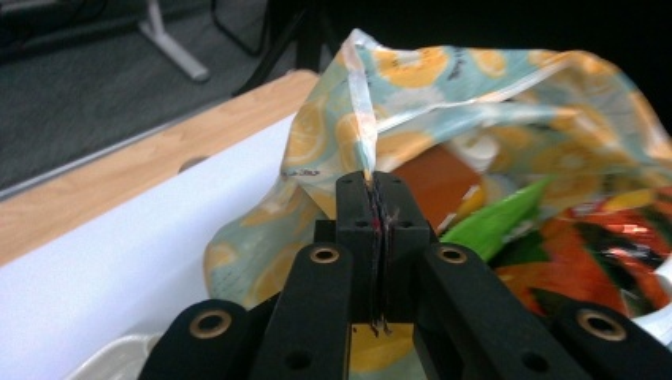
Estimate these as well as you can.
> How far is pixel (106, 353) from me, looking through this camera, in meters?
~0.216 m
> What depth would a depth sensor at the camera report for pixel (173, 353), in meters?
~0.051 m
> Does pixel (116, 62) fall at a range of less than 3 m from the camera?
yes
